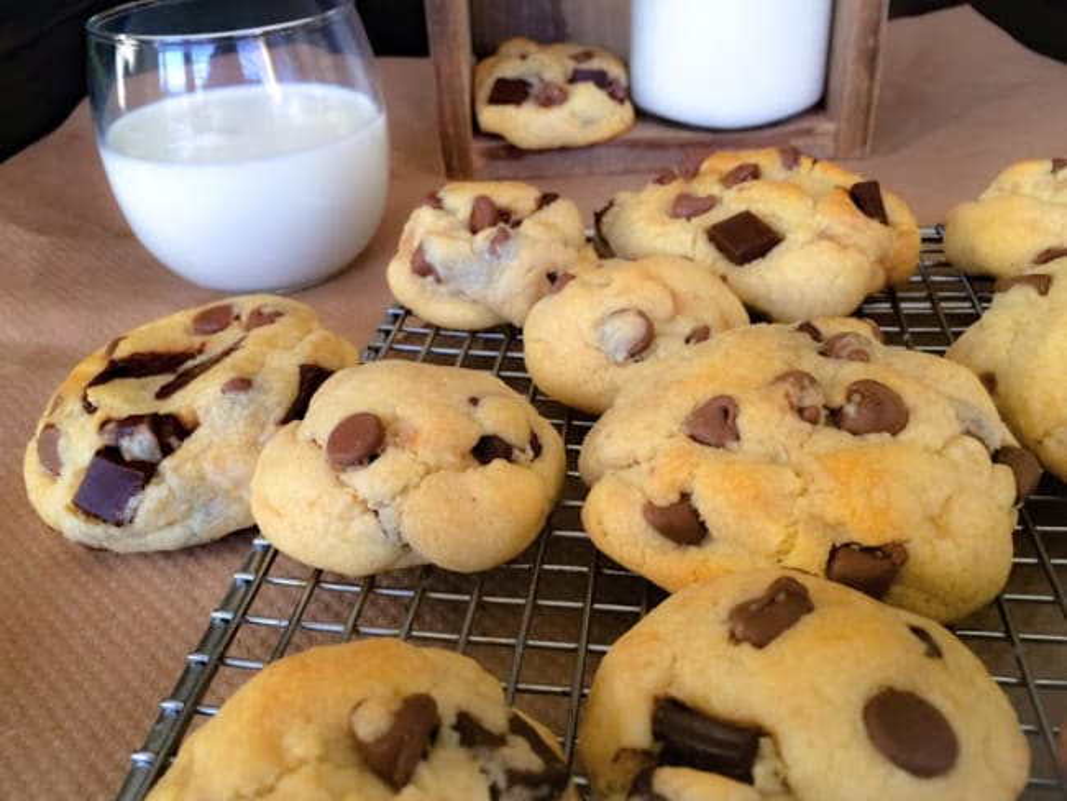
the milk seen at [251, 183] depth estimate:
20.3 inches.
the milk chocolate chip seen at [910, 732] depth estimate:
11.4 inches.
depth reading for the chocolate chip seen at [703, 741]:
11.6 inches.
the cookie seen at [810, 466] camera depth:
13.9 inches.
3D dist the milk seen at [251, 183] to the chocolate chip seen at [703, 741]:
11.1 inches.
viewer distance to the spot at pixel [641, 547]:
14.0 inches.
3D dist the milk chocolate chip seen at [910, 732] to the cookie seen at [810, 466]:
3.1 inches.
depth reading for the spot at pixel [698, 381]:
14.8 inches.
